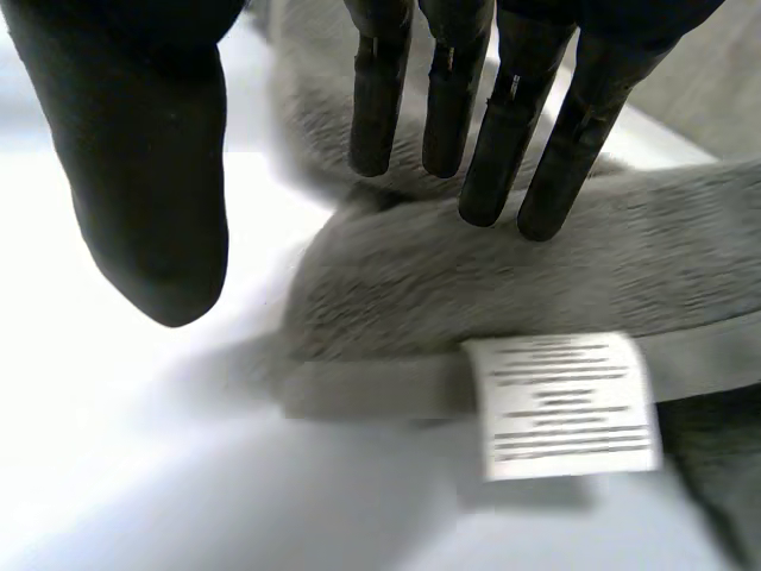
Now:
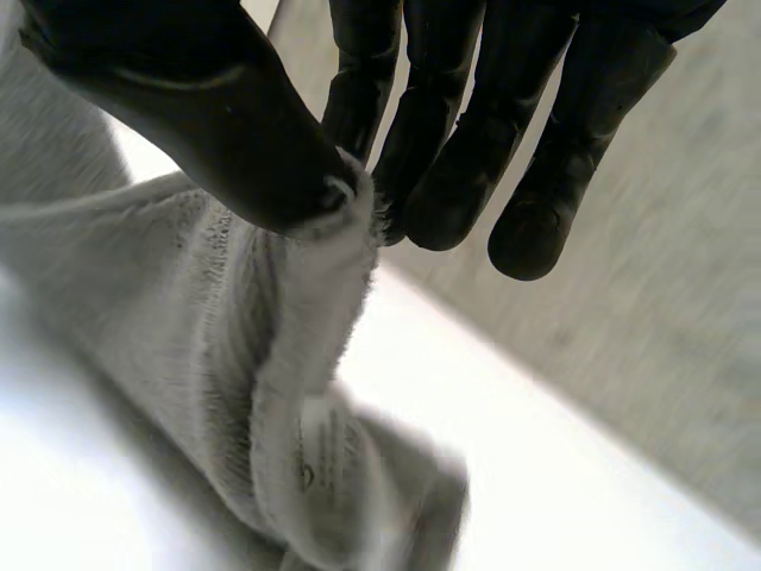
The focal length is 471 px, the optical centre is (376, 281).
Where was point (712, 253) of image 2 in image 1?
out of view
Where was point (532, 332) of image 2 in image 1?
out of view
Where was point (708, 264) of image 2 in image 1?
out of view
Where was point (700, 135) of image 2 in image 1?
out of view
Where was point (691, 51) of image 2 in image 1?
out of view
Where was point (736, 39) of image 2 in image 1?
out of view
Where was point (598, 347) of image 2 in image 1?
out of view
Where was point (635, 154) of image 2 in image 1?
out of view
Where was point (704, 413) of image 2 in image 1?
out of view
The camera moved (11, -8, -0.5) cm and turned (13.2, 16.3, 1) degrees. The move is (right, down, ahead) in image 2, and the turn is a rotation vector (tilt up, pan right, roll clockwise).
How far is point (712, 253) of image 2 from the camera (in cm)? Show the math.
Same point in image 1: out of view, so can't triangulate
Depth ≈ 56.6 cm
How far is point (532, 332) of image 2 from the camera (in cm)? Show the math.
Same point in image 1: out of view, so can't triangulate
Depth ≈ 69.1 cm
